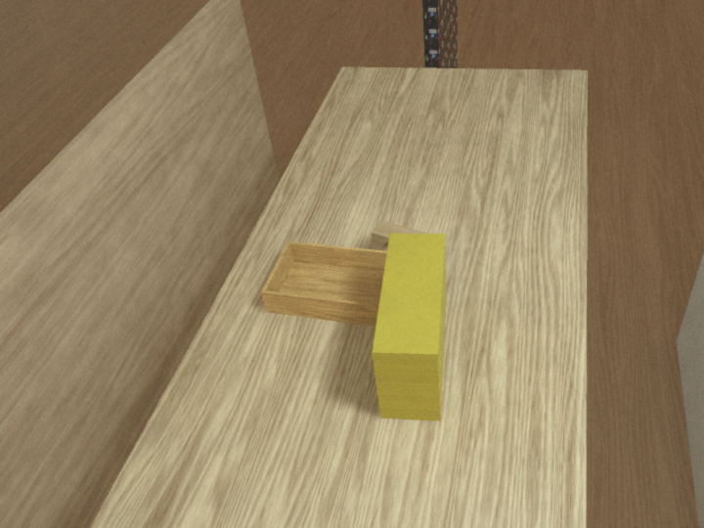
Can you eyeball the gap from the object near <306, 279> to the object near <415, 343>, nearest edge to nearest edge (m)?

0.004

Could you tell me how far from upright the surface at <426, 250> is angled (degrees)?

90

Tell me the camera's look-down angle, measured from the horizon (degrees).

41

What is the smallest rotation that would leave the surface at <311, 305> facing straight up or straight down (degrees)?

90

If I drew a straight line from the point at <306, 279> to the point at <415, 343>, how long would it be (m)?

0.300

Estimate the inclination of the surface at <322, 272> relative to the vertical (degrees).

90

